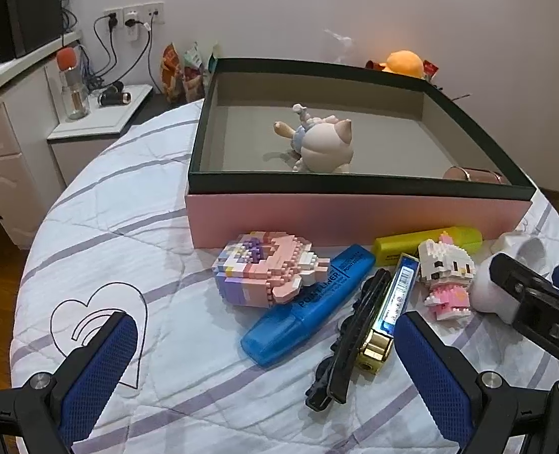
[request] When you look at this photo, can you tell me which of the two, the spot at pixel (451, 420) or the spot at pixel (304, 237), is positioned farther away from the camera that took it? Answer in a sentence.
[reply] Comparing the spot at pixel (451, 420) with the spot at pixel (304, 237), the object at greater depth is the spot at pixel (304, 237).
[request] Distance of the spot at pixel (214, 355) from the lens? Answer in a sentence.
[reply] By my estimate, the spot at pixel (214, 355) is 14.9 centimetres from the camera.
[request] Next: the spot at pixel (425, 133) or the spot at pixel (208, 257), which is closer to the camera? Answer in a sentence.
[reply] When the spot at pixel (425, 133) and the spot at pixel (208, 257) are compared by distance to the camera, the closer is the spot at pixel (208, 257).
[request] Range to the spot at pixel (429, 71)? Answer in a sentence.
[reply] Seen from the camera, the spot at pixel (429, 71) lies at a depth of 105.8 centimetres.
